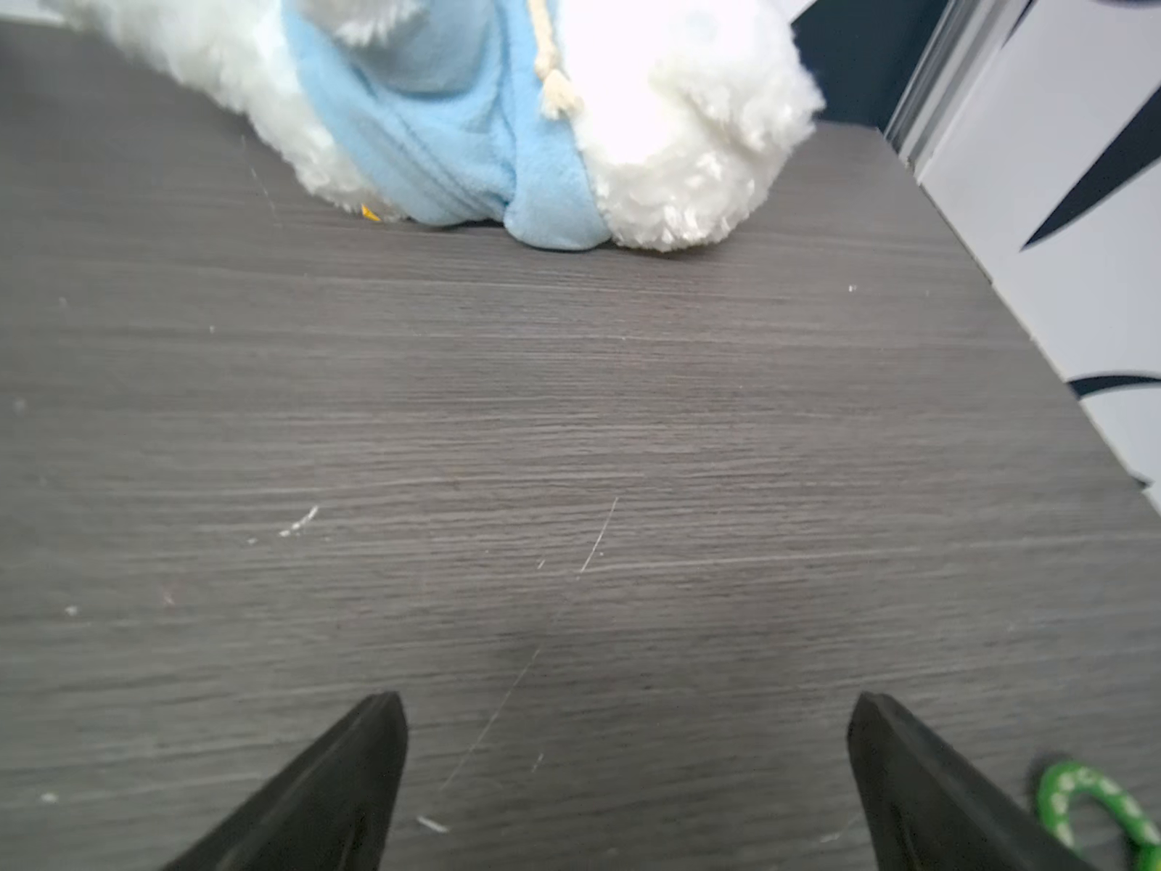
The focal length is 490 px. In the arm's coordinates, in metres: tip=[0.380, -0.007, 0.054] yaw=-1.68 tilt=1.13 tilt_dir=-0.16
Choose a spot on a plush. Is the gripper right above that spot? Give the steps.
Plush: at (493, 113)
Going straight down, the gripper lands at: (622, 751)
Error right in the image ~ -0.058 m
Error up in the image ~ 0.183 m
Image right, in the arm's axes = (cos(yaw), sin(yaw)) = (cos(-1.68), sin(-1.68)) = (-0.109, -0.994)
Image up, in the arm's axes = (-sin(yaw), cos(yaw)) = (0.994, -0.109)
Move = error right * image right + error up * image up = -0.058 * (-0.109, -0.994) + 0.183 * (0.994, -0.109) = (0.188, 0.038) m
Goal = tip + move = (0.380, -0.007) + (0.188, 0.038) = (0.568, 0.031) m
Distance to move = sqrt(0.188**2 + 0.038**2) = 0.192 m
Lined up (within 0.02 m)? 0.192 >= 0.02, so no
